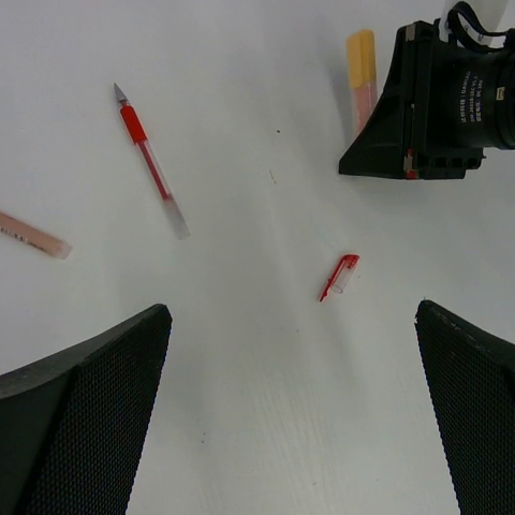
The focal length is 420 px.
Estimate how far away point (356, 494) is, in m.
0.291
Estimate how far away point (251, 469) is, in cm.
27.5
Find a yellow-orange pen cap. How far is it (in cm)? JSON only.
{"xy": [361, 42], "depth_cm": 37.8}
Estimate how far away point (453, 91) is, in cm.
26.1
